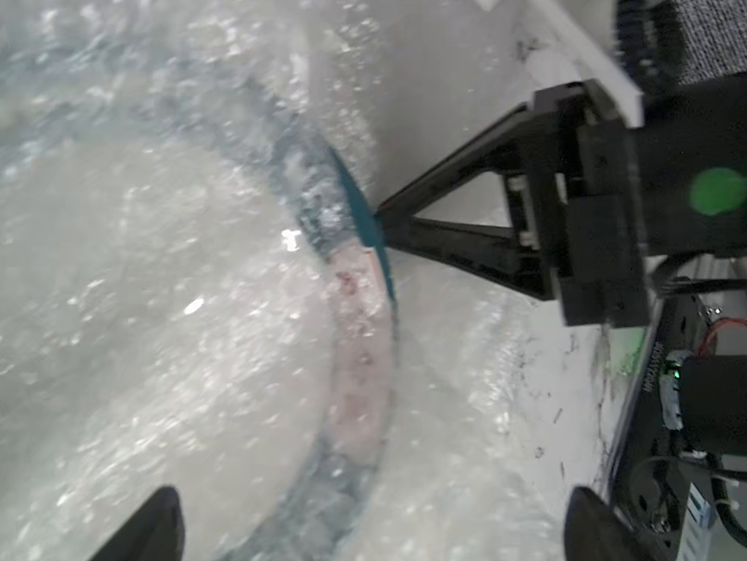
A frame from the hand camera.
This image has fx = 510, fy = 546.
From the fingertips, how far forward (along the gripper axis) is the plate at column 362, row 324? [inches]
roughly 4.2 in
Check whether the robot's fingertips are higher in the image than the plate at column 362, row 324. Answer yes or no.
no
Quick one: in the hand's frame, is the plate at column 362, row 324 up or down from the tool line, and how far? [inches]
1.7 in down
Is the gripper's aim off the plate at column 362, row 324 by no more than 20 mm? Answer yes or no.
no
